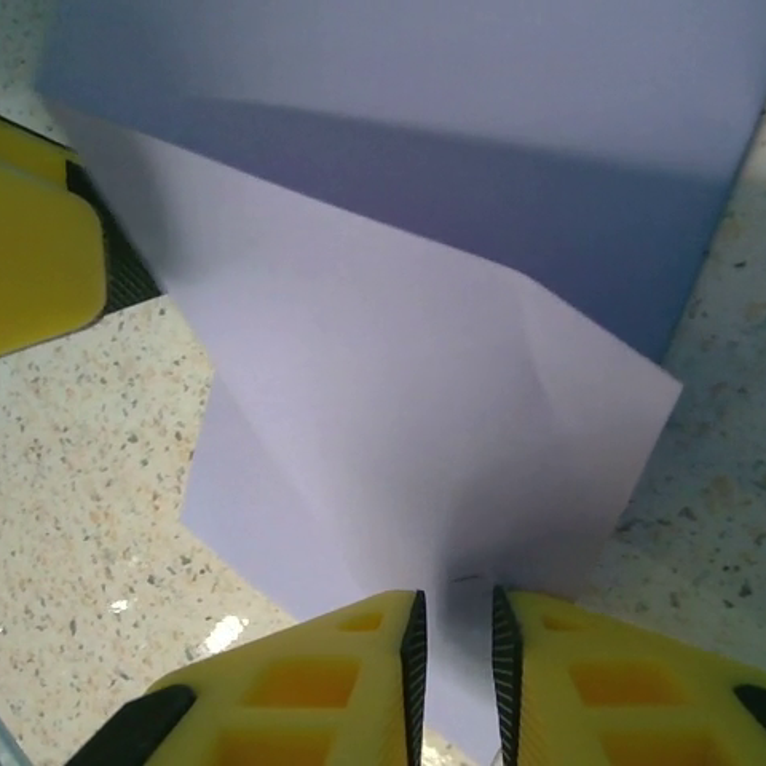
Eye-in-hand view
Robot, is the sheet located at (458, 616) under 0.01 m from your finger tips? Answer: no
